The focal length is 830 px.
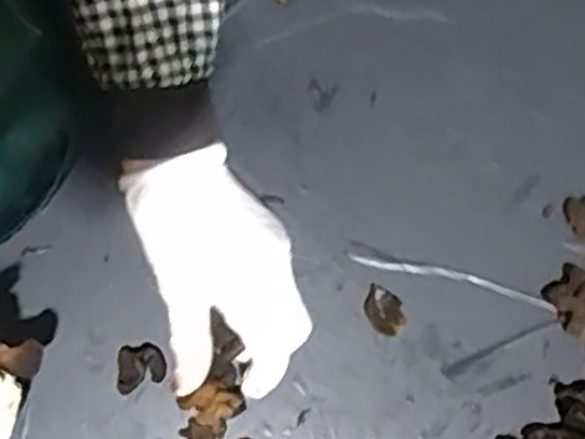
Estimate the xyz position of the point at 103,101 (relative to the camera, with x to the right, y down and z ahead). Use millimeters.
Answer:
(-110, -68, 476)

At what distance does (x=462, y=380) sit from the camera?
0.511m

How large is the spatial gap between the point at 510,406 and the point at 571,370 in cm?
4.5

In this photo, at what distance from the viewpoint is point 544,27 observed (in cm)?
55.6

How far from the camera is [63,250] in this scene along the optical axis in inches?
20.06

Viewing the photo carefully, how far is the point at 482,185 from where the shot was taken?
535 millimetres

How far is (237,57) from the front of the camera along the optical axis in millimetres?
546

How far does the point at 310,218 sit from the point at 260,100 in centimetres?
8.6

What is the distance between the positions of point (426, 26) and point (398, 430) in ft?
0.858

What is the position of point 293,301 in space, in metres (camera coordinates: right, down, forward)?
(0.000, 0.045, 0.448)

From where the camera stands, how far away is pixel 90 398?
492 millimetres

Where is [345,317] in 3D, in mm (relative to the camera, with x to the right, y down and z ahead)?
(33, 61, 514)

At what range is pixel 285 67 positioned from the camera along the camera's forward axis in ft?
1.784

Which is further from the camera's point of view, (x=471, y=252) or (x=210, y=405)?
(x=471, y=252)

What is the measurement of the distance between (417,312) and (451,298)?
23 millimetres

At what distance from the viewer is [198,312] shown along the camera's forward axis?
44.5 centimetres

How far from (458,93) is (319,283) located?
6.08 inches

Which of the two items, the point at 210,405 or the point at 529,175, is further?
the point at 529,175

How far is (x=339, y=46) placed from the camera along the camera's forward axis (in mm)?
544

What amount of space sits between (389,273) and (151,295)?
5.86 inches
